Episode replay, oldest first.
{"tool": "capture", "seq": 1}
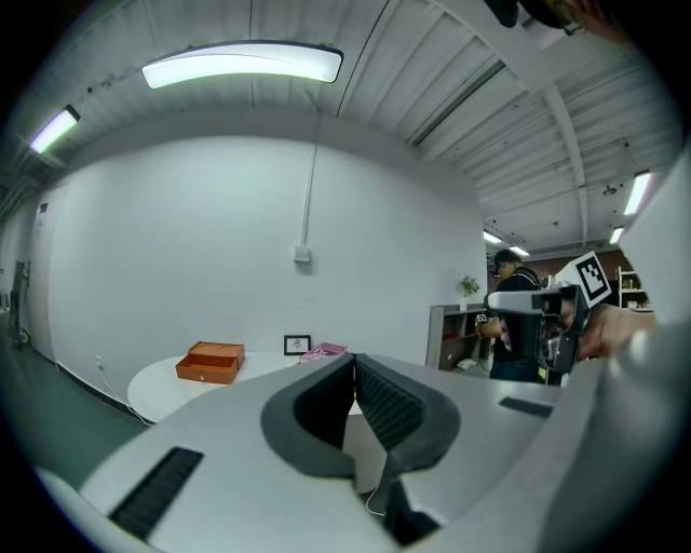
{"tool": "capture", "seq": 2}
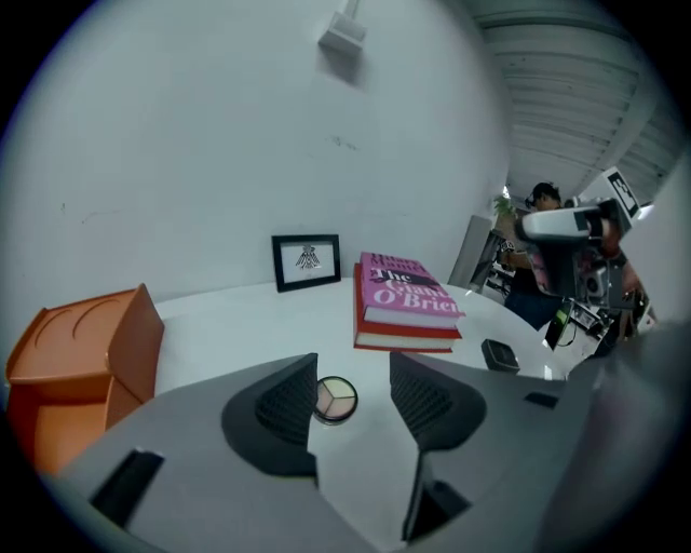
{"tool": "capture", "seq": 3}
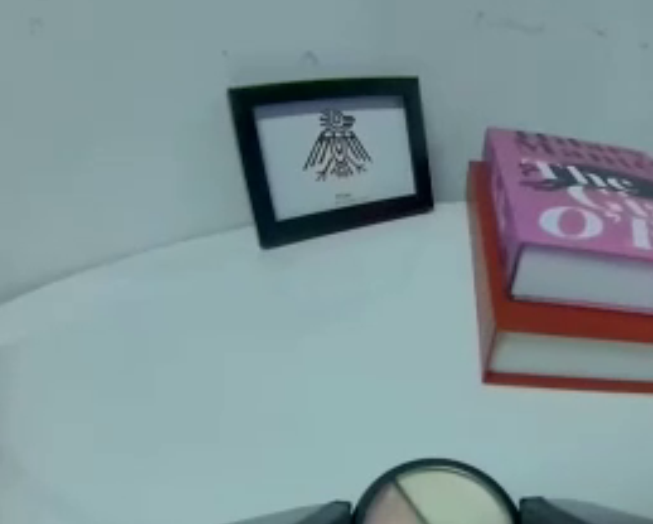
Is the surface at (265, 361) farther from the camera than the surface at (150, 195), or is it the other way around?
surface at (150, 195)

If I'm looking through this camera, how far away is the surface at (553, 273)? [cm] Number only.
15

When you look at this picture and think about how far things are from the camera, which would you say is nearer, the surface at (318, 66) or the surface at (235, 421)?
surface at (235, 421)

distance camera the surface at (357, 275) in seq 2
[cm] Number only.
38

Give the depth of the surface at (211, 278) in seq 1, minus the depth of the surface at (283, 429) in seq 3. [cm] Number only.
62

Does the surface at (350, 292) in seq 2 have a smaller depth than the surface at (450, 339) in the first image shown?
Yes.

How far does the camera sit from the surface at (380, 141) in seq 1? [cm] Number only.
120

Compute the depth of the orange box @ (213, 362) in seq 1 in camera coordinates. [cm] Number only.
57

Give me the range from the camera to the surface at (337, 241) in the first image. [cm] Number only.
102

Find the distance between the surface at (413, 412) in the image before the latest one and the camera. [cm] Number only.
6

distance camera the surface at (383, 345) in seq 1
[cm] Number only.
109

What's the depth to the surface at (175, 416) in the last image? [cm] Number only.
17

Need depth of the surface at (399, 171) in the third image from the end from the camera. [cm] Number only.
123

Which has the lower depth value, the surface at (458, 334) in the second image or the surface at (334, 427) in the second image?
surface at (334, 427) in the second image

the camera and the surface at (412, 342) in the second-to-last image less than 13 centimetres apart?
No.

